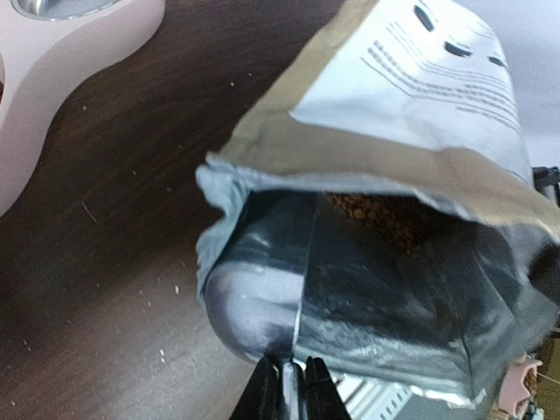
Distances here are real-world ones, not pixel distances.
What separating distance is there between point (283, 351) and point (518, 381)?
58.5 centimetres

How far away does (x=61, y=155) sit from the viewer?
17.4 centimetres

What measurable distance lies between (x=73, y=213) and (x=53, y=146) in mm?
55

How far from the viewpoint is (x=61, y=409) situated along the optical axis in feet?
0.484

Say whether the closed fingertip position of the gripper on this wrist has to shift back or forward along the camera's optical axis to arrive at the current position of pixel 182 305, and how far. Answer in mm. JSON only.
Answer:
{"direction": "forward", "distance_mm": 113}

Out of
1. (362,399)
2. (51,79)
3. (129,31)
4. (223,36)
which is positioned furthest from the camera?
(362,399)

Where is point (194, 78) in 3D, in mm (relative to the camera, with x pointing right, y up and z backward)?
(-81, 123, -229)

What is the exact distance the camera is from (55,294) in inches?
6.41

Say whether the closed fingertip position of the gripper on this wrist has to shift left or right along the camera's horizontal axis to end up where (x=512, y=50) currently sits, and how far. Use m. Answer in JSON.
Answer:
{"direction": "right", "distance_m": 0.428}

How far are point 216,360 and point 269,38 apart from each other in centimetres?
30.8

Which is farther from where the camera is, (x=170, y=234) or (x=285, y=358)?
(x=170, y=234)

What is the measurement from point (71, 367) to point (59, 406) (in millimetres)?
39

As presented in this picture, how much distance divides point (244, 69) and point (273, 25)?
7.6cm

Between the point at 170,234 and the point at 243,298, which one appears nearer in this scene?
the point at 243,298

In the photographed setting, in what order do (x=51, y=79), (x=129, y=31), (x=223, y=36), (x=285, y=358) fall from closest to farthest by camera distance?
(x=285, y=358) → (x=51, y=79) → (x=129, y=31) → (x=223, y=36)

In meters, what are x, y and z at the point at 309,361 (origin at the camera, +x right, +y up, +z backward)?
(0.007, -0.044, -0.083)

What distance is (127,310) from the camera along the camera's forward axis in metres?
0.187

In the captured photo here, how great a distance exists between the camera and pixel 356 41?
114 mm

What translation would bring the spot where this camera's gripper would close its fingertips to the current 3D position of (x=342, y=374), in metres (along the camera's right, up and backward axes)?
(0.028, -0.028, -0.046)

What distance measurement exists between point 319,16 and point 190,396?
1.396ft

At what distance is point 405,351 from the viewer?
0.141m

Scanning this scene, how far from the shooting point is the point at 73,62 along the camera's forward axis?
15.8 cm

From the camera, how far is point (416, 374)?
13.5 centimetres

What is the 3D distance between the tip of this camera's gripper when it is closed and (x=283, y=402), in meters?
0.027

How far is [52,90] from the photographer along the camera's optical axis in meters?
0.154

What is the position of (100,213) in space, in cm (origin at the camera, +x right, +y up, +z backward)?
(-13.7, 0.4, -18.6)

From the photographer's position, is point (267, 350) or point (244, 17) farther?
point (244, 17)
